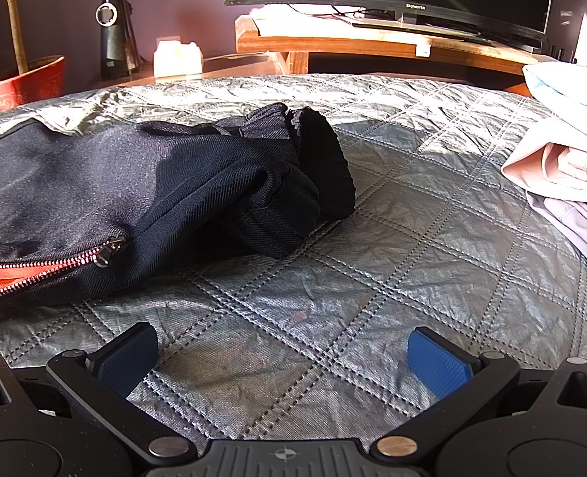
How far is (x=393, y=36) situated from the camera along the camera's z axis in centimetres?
85.3

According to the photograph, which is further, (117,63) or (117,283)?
(117,63)

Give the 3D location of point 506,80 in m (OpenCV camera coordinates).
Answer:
(0.669, -0.496, 1.004)

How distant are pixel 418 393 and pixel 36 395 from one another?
0.419ft

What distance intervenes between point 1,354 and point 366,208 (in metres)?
0.215

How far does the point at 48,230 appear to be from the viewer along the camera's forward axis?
187 millimetres

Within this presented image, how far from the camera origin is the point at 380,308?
168 millimetres

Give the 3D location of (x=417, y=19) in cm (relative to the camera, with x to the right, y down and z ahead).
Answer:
(36.7, -64.5, 96.3)

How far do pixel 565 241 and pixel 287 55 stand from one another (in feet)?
2.694

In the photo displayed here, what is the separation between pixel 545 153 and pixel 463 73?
0.927 m

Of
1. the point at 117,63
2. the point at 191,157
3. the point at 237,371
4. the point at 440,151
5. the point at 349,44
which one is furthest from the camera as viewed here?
the point at 117,63

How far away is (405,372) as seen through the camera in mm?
141

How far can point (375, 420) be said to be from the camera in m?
0.125

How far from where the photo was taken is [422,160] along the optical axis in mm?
285

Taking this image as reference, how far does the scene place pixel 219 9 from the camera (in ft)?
3.581

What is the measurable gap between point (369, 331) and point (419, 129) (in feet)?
0.793

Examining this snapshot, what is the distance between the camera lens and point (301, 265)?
0.622ft

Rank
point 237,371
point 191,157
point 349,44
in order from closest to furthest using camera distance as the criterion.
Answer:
point 237,371, point 191,157, point 349,44

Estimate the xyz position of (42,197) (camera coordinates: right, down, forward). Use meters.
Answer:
(-0.167, -0.028, 0.217)

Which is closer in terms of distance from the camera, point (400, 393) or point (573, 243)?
point (400, 393)

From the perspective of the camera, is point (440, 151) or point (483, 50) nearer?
point (440, 151)

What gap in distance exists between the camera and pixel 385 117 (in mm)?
354

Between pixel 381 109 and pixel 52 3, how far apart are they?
1.270 metres
